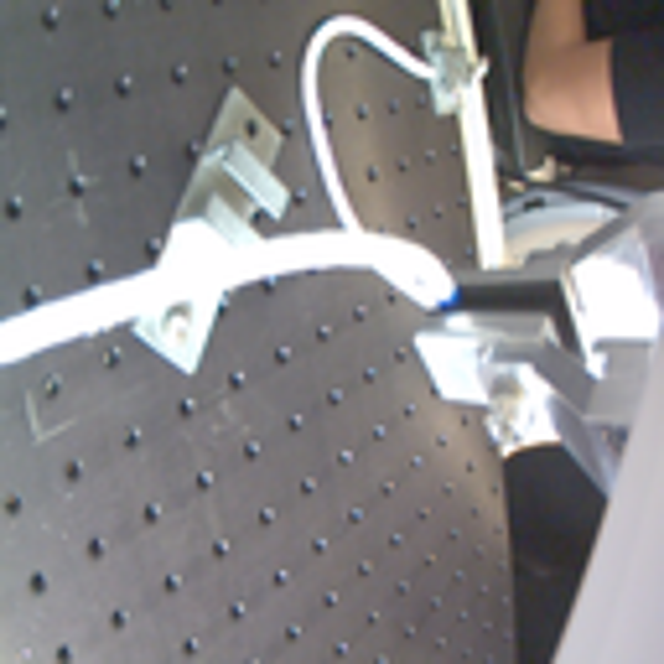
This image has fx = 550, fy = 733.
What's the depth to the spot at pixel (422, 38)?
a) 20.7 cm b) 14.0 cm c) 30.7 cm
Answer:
c
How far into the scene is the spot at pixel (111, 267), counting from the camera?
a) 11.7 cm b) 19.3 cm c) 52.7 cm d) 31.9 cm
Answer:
b
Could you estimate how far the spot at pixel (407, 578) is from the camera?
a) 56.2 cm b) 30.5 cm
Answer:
b
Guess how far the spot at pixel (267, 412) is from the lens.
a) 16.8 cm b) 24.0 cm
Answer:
b
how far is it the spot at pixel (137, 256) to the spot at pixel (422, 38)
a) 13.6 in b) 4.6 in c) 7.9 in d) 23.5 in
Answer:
c
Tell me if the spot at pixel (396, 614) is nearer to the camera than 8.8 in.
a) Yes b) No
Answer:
b
